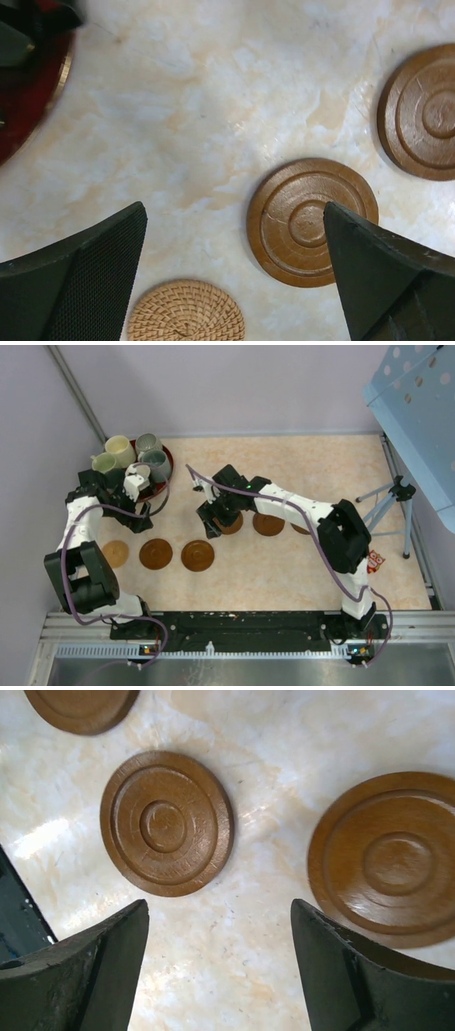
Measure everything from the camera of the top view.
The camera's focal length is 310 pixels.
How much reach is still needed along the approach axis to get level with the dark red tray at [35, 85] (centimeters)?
Counting only the direction the gripper points, the dark red tray at [35, 85] is ahead of the jaw tips by 9.9 cm.
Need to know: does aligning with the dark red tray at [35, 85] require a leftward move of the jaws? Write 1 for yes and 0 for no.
1
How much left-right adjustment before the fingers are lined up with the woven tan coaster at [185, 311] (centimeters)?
The left/right gap between the gripper fingers and the woven tan coaster at [185, 311] measures 4.1 cm to the left.
